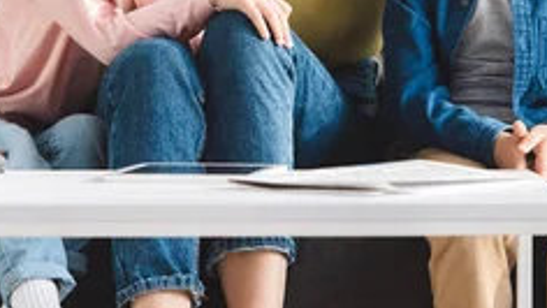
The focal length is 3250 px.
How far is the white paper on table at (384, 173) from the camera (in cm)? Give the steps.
Edge pixels: (240, 185), (500, 171)
True size ≈ 26.2 cm
Apparent size = √((500 − 240)² + (185 − 171)²) = 260 px
Distance = focal length × true size / apparent size = 3250 × 26.2 / 260 = 327.5 cm
